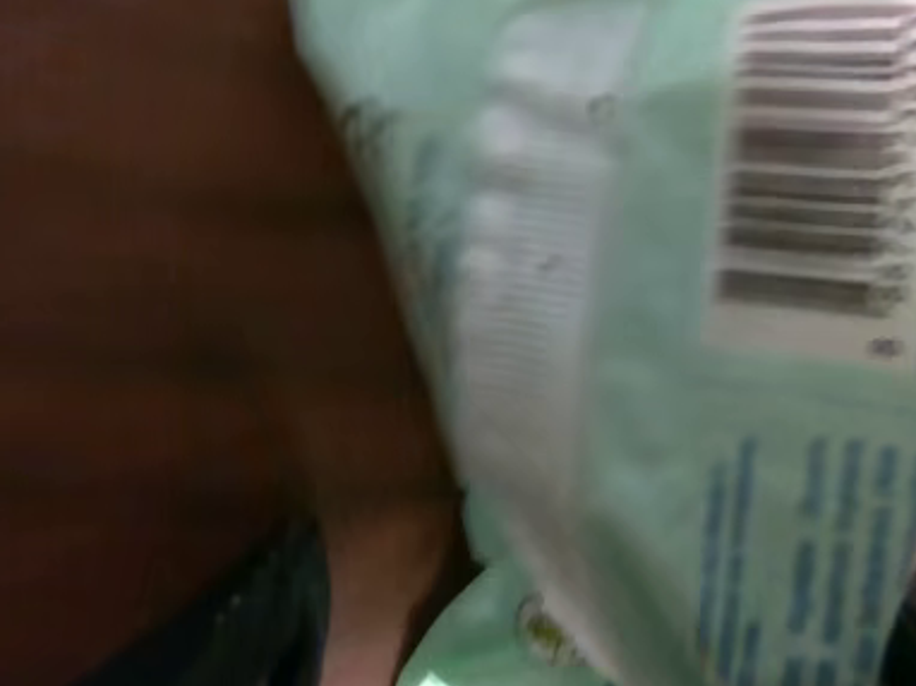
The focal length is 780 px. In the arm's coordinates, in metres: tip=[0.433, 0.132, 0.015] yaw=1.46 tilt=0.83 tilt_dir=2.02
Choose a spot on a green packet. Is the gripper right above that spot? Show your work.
Green packet: at (739, 389)
Where the gripper would land: (435, 530)
Offset right in the picture ≈ -0.007 m (measured in the arm's xy plane; from this camera angle, the point appears right of the landing spot)
Offset up in the picture ≈ 0.027 m
Picture right, in the arm's axes = (cos(yaw), sin(yaw)) = (cos(1.46), sin(1.46)) = (0.111, 0.994)
Picture up, in the arm's axes = (-sin(yaw), cos(yaw)) = (-0.994, 0.111)
Move = offset right · picture right + offset up · picture up = -0.007 · (0.111, 0.994) + 0.027 · (-0.994, 0.111) = (-0.028, -0.004) m
Goal = tip + move = (0.433, 0.132) + (-0.028, -0.004) = (0.405, 0.128) m
Distance to move = √((-0.028)² + (-0.004)²) = 0.028 m
Lined up (within 0.02 m)? 0.028 ≥ 0.02, so no
